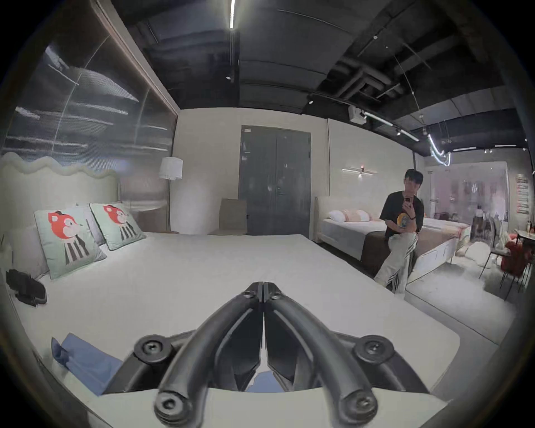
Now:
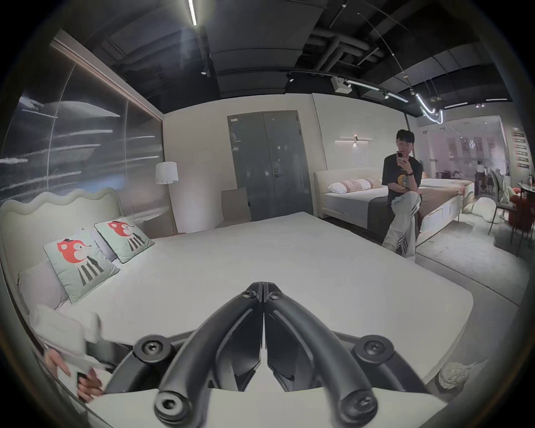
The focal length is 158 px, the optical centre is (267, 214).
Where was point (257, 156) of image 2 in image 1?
[263, 170]
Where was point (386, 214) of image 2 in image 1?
[381, 249]
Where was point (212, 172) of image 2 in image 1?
[216, 177]
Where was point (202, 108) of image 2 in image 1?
[220, 112]
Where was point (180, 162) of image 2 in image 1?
[186, 160]
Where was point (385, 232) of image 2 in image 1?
[378, 267]
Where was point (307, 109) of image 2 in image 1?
[320, 133]
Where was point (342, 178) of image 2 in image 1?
[343, 207]
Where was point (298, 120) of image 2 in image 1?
[309, 143]
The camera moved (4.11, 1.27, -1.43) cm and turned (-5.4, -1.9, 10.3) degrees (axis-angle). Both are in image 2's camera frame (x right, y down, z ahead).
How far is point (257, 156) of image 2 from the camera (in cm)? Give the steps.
In image 1: (263, 170)
Lens distortion: small
With the camera's turn undone = (263, 170) rotated by (5.4, 1.9, -10.3) degrees = (259, 155)
Shift in x = 259 - 257 = 2 px, too small to triangulate
Depth by eye ≈ 288.0 cm
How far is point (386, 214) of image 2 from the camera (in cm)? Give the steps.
In image 1: (381, 249)
Lens distortion: too large to triangulate
Depth by eye ≈ 135.2 cm
